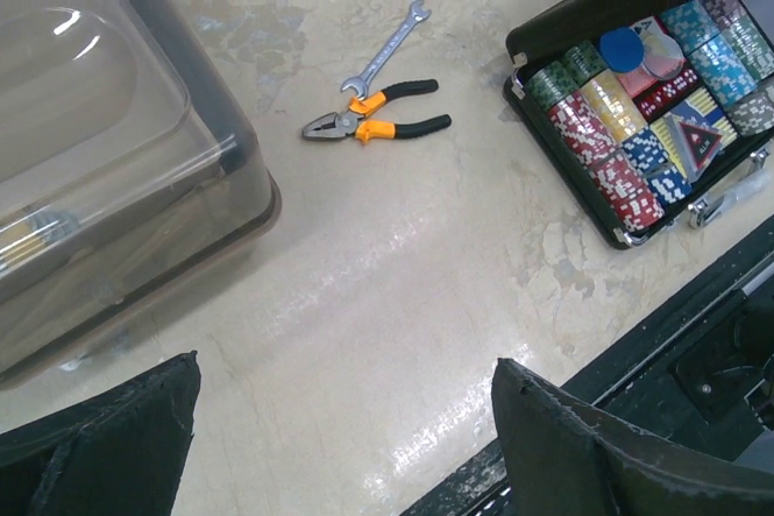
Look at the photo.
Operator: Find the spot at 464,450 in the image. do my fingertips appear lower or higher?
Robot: Higher
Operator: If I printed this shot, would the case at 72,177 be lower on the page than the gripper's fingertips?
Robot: No
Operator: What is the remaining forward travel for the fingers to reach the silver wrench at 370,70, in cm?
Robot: 39.1 cm
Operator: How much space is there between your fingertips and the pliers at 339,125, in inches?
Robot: 13.8 in
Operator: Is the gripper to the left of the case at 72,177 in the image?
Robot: No
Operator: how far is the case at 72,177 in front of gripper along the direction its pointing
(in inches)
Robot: 3.9 in
